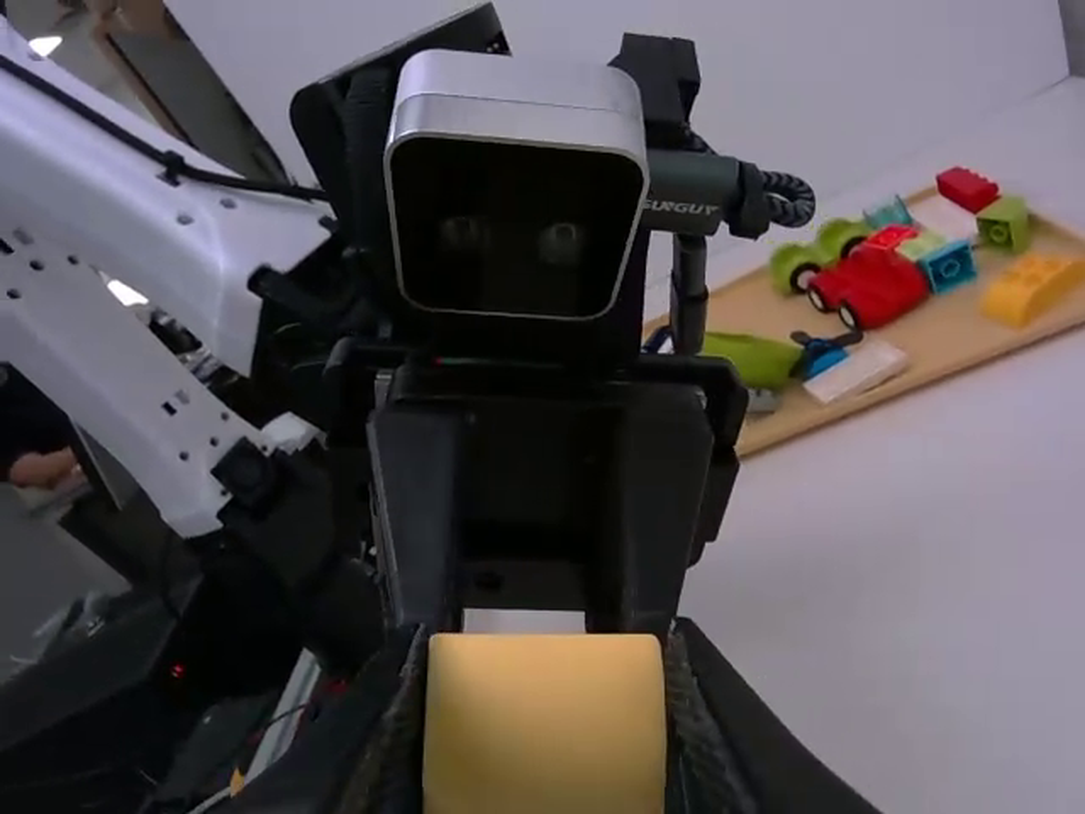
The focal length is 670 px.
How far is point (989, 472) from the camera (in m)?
0.370
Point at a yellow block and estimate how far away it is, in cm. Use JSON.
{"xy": [545, 724], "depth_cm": 8.4}
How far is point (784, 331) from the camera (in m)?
0.571
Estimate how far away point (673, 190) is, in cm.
12.4
